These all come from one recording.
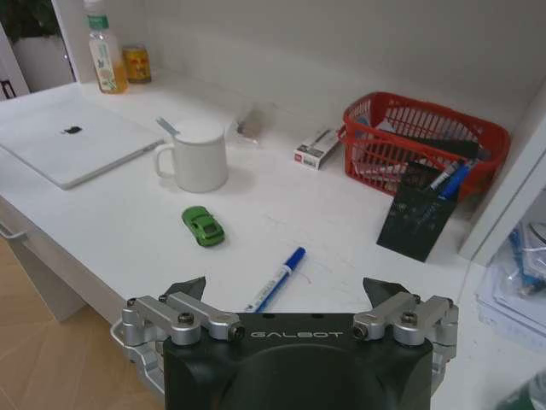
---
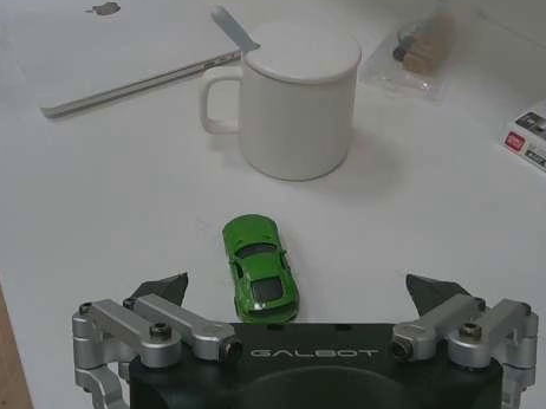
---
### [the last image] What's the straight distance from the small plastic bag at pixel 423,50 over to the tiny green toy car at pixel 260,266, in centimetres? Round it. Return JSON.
{"result_cm": 32}

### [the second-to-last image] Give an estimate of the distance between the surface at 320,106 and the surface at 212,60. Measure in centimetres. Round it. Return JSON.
{"result_cm": 34}

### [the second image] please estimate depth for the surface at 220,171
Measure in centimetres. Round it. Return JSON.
{"result_cm": 37}

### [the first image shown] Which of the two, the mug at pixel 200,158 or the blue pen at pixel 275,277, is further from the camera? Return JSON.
{"result": "mug"}

